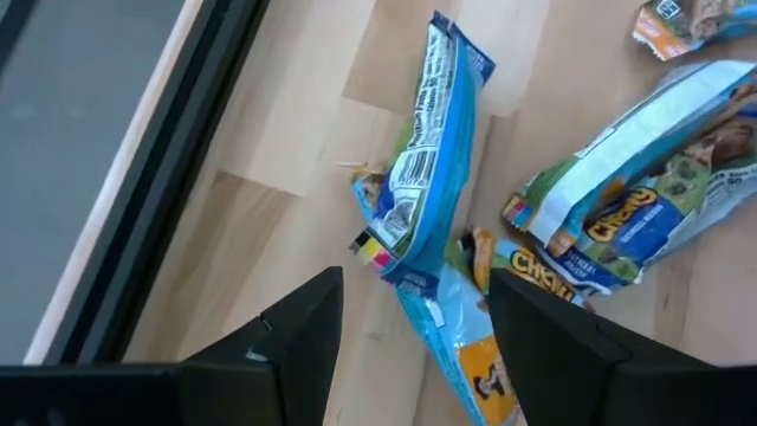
Do you know how far the fingertips are from the long blue bar at <432, 166>? 46 mm.
